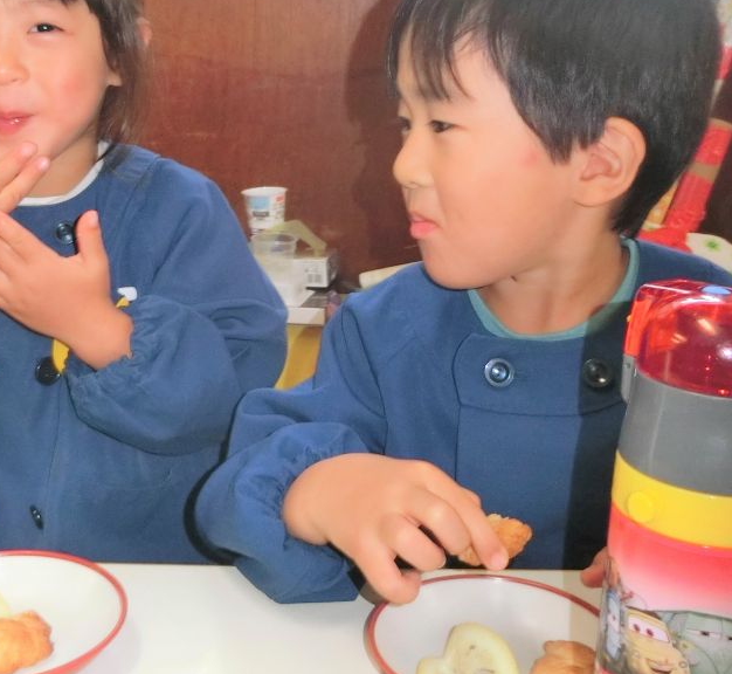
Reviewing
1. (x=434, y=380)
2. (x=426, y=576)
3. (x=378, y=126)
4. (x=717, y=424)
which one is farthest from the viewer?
(x=378, y=126)

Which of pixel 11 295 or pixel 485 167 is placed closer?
pixel 485 167

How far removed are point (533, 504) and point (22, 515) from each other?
534mm

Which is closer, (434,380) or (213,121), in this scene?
(434,380)

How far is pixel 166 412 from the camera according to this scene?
0.96m

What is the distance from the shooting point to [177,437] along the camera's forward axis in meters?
0.99

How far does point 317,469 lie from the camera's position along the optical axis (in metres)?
0.72

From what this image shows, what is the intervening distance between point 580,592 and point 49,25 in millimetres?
740

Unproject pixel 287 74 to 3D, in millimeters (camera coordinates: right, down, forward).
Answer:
(-170, -568, 2153)

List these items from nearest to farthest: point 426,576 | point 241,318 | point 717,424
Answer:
point 717,424, point 426,576, point 241,318

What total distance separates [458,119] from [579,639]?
1.25 feet

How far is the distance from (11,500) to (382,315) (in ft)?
1.49

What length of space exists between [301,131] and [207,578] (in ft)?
5.16

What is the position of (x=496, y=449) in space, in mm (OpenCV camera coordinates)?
(112, 97, 894)

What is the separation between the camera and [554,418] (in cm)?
88

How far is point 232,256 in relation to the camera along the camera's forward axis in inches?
43.4

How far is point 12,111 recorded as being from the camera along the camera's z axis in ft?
3.26

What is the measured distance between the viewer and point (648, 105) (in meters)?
0.81

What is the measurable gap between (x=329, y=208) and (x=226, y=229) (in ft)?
3.66

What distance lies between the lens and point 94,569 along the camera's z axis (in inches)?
28.4

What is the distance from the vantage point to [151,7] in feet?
6.93

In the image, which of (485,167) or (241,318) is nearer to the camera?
(485,167)

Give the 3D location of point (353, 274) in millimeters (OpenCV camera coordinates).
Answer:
(-28, -139, 2246)
